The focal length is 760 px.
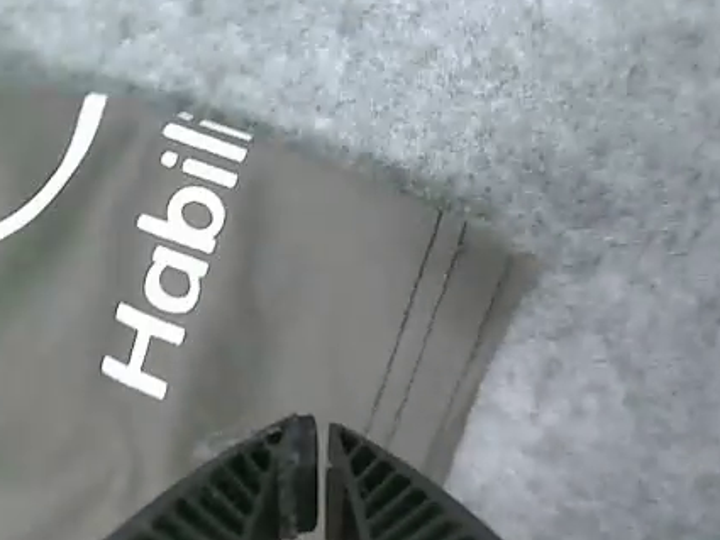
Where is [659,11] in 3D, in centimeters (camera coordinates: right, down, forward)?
(7.4, -6.4, 19.2)

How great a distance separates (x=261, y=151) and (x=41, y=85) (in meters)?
0.054

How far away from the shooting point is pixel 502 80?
0.631 feet

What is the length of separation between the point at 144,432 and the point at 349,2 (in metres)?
0.120

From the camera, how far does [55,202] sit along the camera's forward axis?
0.623 ft

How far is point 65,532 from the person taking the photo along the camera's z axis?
0.202 metres

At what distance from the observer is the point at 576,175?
0.644 ft

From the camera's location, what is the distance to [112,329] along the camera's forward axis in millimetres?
195

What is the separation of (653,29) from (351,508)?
0.145 m

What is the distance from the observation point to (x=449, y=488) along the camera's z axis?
206 mm

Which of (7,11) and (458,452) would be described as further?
(458,452)

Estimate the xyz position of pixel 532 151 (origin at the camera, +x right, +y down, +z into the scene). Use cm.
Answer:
(4.4, -3.0, 19.5)

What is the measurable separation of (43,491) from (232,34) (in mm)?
127

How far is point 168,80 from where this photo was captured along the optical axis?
188mm

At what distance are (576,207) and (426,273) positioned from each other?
0.139 feet

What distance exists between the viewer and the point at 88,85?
0.187 meters

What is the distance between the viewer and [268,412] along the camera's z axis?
0.200 meters

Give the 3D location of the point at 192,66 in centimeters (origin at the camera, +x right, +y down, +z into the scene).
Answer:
(-4.0, -4.9, 18.8)

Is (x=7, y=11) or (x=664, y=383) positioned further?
(x=664, y=383)

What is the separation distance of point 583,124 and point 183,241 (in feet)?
0.344
